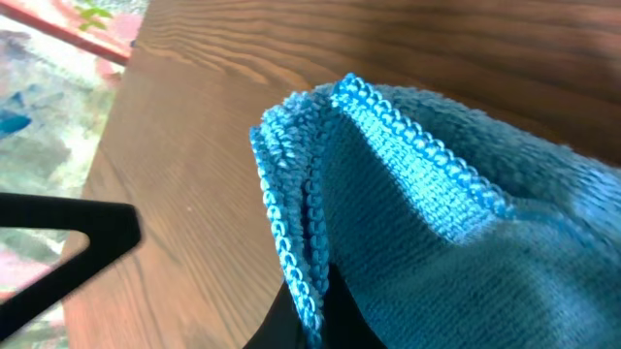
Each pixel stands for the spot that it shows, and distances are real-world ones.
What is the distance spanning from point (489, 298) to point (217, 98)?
0.28 meters

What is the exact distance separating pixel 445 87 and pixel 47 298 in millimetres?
176

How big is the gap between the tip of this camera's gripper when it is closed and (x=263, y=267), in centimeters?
12.9

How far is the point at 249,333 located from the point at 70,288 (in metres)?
0.14

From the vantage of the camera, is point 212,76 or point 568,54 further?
point 212,76

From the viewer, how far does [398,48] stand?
0.591 feet

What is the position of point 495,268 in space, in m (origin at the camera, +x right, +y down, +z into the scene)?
(0.066, 0.034, 0.110)

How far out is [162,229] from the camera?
0.33m

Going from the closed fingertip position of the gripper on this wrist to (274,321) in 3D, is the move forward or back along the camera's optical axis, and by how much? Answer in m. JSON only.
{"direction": "back", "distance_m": 0.033}

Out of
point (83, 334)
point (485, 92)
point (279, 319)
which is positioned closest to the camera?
point (279, 319)

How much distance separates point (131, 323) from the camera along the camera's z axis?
0.34 meters

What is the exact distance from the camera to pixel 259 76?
26.9 centimetres

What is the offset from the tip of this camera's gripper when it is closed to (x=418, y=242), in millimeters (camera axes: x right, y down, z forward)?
(41, -9, 20)

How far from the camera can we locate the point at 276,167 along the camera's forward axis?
90 millimetres

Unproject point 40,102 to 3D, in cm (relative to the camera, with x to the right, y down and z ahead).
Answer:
(-60.4, -16.0, 70.5)

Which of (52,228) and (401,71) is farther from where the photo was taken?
(401,71)

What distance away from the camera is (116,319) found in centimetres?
36.3

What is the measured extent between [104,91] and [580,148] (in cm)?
89.9

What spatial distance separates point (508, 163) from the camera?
11.2 centimetres

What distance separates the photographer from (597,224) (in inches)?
3.83

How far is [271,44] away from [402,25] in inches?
4.90

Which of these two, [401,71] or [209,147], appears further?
[209,147]

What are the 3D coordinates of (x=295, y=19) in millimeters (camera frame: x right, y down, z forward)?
(-10, -123, 252)

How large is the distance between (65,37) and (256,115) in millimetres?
707

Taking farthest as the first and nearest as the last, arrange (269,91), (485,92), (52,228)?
(269,91)
(485,92)
(52,228)

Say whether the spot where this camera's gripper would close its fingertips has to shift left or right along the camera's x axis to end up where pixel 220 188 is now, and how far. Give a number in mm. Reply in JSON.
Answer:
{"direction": "left", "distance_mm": 75}

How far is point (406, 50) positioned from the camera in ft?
0.58
